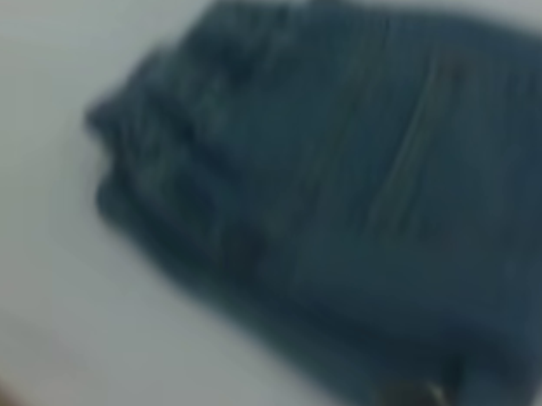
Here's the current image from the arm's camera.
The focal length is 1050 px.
Point (x=384, y=44) or point (x=341, y=339), farther from camera?
A: point (x=341, y=339)
B: point (x=384, y=44)
Answer: B
which is deeper point (x=457, y=75) or point (x=383, y=335)
A: point (x=457, y=75)
B: point (x=383, y=335)
Answer: A
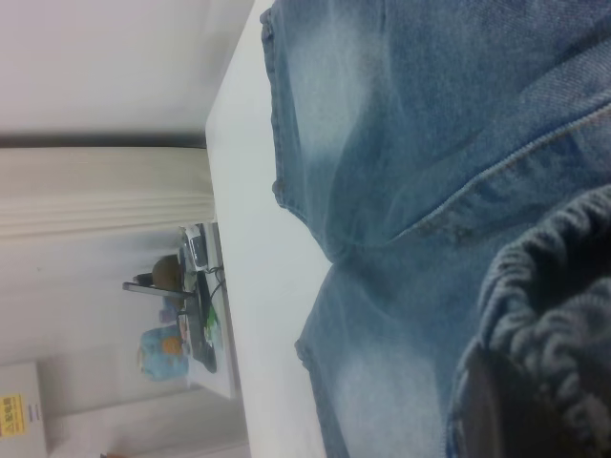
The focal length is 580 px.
Point (x=204, y=429) or point (x=463, y=248), farther from camera?
A: point (x=463, y=248)
B: point (x=204, y=429)
Answer: B
which is deeper point (x=514, y=435) or point (x=43, y=274)
A: point (x=514, y=435)
B: point (x=43, y=274)
Answer: B
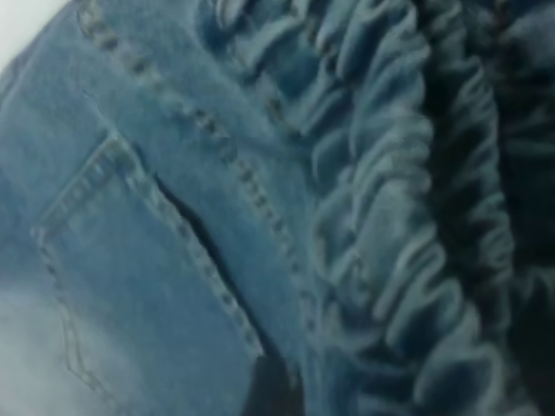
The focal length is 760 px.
Point (x=239, y=396) or point (x=104, y=374), farther from camera?
A: point (x=239, y=396)
B: point (x=104, y=374)
Answer: B
which is deeper point (x=346, y=166) or point (x=35, y=372)
A: point (x=346, y=166)
B: point (x=35, y=372)
Answer: B
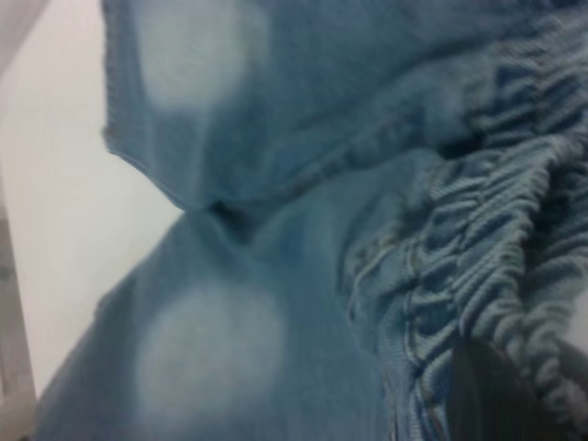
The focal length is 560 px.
Point (x=116, y=160) or point (x=39, y=157), farther from camera?
A: point (x=39, y=157)
B: point (x=116, y=160)
Answer: A
which is deeper point (x=479, y=364) or point (x=163, y=197)
A: point (x=163, y=197)
B: point (x=479, y=364)
Answer: A
